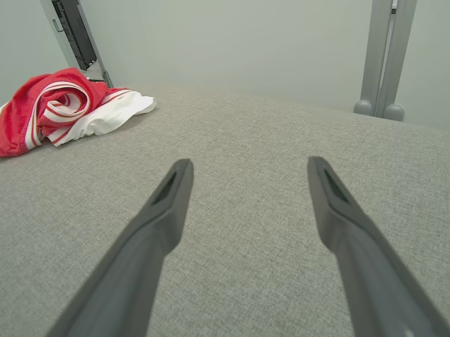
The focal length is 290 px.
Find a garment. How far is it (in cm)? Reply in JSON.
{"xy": [54, 109], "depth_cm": 34.4}
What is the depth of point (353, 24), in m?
0.589
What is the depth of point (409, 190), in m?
0.237
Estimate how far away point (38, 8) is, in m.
0.753
